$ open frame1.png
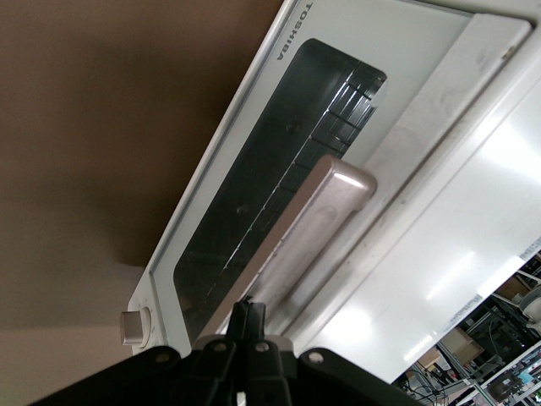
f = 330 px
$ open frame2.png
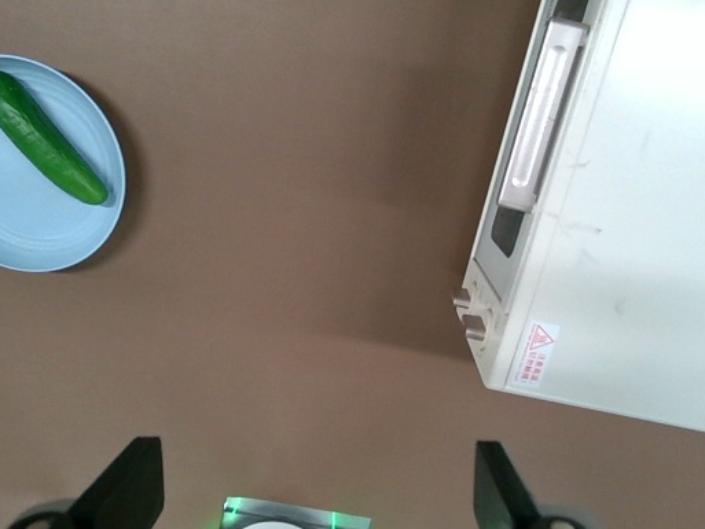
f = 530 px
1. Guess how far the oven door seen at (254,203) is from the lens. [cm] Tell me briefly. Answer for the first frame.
Close to 22.1 centimeters.
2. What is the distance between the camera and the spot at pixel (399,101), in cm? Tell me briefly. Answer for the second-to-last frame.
Somewhere near 14.4 centimeters.
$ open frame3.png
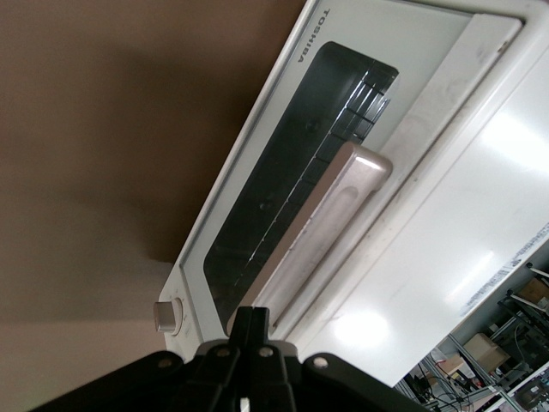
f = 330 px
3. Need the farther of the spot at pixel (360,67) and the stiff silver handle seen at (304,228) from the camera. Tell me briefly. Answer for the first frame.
The spot at pixel (360,67), by depth.
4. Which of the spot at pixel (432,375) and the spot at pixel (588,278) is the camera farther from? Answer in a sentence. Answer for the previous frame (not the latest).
The spot at pixel (432,375) sits farther back.
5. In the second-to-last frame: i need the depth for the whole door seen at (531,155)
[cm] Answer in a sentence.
That's 38.1 centimeters.
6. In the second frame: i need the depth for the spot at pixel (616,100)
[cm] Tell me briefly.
Around 35.1 centimeters.
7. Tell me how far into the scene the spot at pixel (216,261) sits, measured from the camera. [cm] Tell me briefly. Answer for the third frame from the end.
Depth: 24.4 centimeters.
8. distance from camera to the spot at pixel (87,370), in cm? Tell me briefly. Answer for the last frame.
Close to 44.9 centimeters.
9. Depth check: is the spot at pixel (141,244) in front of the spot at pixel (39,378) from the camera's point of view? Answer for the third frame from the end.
Yes
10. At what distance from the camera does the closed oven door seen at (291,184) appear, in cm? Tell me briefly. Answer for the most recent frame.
Roughly 24.3 centimeters.
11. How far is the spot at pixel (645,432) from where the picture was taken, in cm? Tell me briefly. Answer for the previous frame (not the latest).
Depth: 66.4 centimeters.
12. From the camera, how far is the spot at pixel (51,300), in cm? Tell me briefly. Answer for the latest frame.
Maybe 35.6 centimeters.
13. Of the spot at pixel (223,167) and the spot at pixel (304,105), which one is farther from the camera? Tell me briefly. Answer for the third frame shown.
Probably the spot at pixel (223,167).
